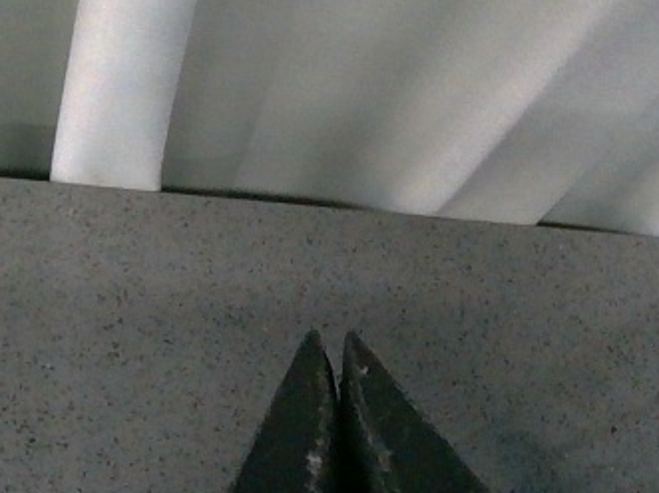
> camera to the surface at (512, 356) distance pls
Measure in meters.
About 0.429 meters.
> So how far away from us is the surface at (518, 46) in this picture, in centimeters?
About 37.1 centimeters.
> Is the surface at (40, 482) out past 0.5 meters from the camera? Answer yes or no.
No.
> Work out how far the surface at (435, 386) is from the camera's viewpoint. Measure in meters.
About 0.402 meters.
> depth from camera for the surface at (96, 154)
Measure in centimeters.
About 37.1 centimeters.
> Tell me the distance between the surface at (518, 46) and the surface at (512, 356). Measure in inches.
About 6.3 inches.
